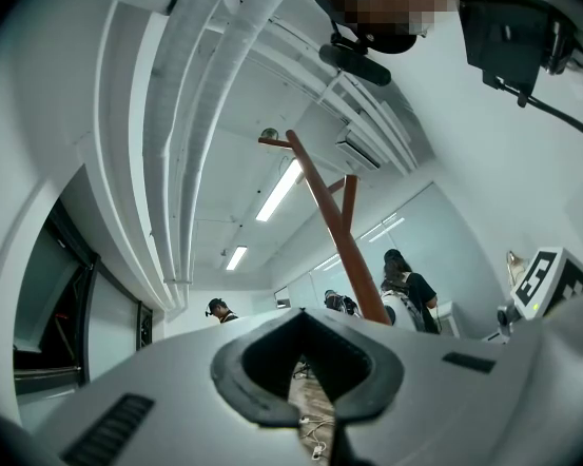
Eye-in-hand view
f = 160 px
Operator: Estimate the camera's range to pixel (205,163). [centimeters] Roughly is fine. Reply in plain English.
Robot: The distance from the camera to pixel (205,163) is 193cm.
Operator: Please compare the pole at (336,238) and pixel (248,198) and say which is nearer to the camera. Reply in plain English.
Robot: Comparing the pole at (336,238) with pixel (248,198), the nearer to the camera is the pole at (336,238).
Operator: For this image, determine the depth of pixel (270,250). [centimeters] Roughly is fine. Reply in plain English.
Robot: Pixel (270,250) is at a depth of 442cm.
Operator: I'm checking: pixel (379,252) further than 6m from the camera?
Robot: no
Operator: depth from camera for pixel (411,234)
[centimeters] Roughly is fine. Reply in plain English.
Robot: Along the camera's viewing axis, pixel (411,234) is 218cm out.
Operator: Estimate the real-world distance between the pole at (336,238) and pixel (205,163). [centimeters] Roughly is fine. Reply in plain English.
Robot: The distance of the pole at (336,238) from pixel (205,163) is about 231cm.
